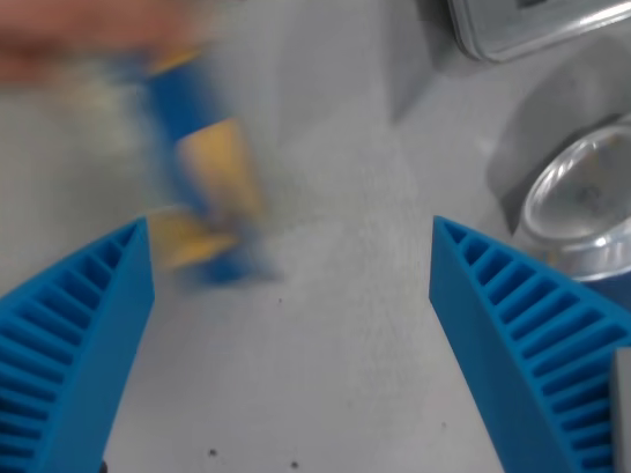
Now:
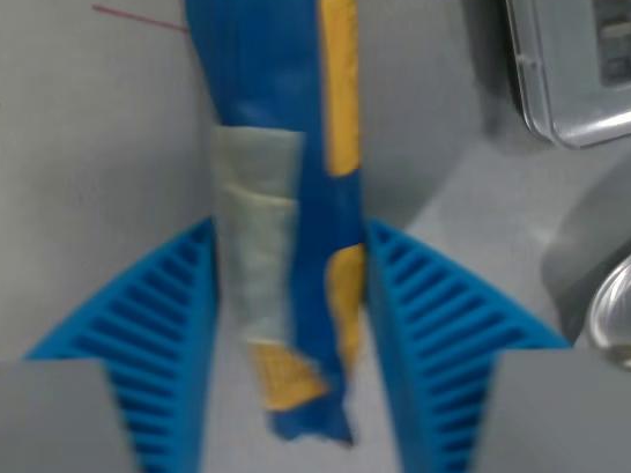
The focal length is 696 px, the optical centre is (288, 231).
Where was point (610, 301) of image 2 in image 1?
[542, 194]
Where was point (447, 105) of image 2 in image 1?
[397, 38]
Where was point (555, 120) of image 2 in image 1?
[479, 41]
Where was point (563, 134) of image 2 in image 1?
[488, 52]
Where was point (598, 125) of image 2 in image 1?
[517, 42]
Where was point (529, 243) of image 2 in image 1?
[476, 153]
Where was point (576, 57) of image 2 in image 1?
out of view
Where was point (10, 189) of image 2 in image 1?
[40, 131]
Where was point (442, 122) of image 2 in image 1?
[394, 52]
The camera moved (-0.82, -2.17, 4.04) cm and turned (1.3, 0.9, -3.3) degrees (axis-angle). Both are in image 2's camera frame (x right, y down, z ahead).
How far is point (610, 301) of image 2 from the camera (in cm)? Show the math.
Same point in image 1: (542, 194)
Lens distortion: small
Without the rotation = (542, 194) rotated by (-1.3, -0.9, 3.3) degrees = (531, 224)
Parallax in x = 531 − 610 = -79 px
Pixels from centre = 531 − 288 = 243 px
Depth = (focal length × move right − pixels from centre × move ahead) / parallax = (696 × (-0.82) − 243 × 4.04) / (-79) = (-570.72 − 981.72) / (-79) = -1552.44 / (-79) = 19.7 cm
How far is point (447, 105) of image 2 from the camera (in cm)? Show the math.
Same point in image 1: (397, 38)
Lens distortion: small
Without the rotation = (397, 38) rotated by (-1.3, -0.9, 3.3) degrees = (396, 62)
Parallax in x = 396 − 447 = -51 px
Pixels from centre = 396 − 288 = 108 px
Depth = (focal length × move right − pixels from centre × move ahead) / parallax = (696 × (-0.82) − 108 × 4.04) / (-51) = (-570.72 − 436.32) / (-51) = -1007.04 / (-51) = 19.7 cm
